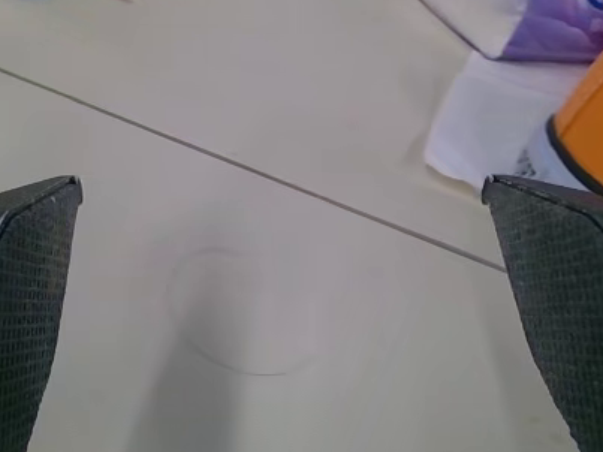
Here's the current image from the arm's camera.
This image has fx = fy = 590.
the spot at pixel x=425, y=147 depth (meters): 0.25
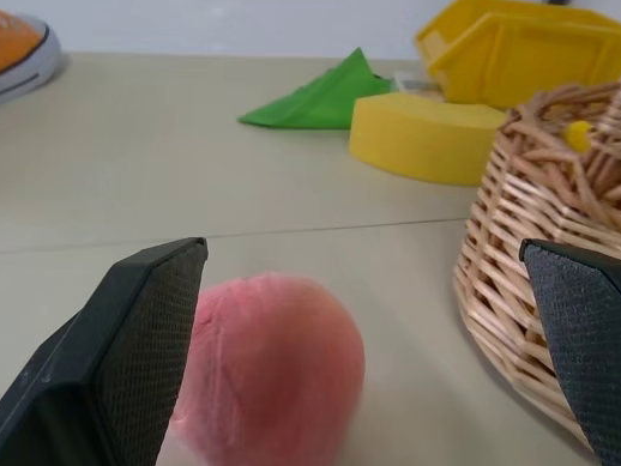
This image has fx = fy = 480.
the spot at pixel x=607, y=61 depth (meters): 0.40
